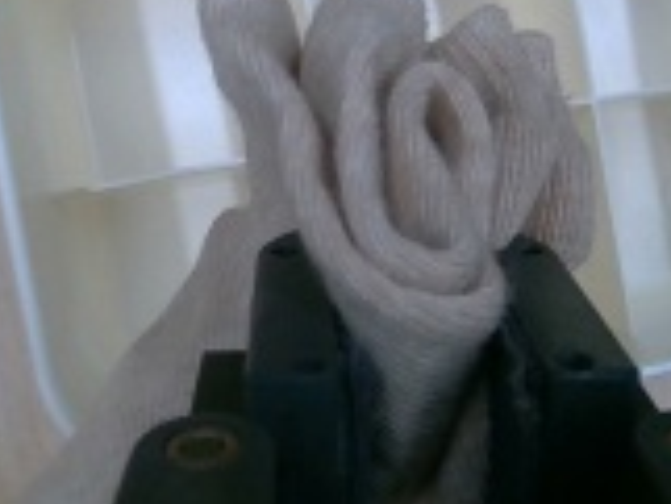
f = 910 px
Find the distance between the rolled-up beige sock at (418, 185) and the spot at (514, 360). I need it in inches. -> 0.8
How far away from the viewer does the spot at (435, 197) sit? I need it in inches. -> 3.4
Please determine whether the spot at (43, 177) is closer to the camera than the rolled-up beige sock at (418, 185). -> No.
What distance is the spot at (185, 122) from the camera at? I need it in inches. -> 9.7
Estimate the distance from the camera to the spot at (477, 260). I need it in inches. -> 3.4
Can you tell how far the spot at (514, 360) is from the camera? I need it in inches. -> 3.1
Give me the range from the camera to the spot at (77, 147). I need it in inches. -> 9.5
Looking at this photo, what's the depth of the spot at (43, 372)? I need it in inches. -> 6.6
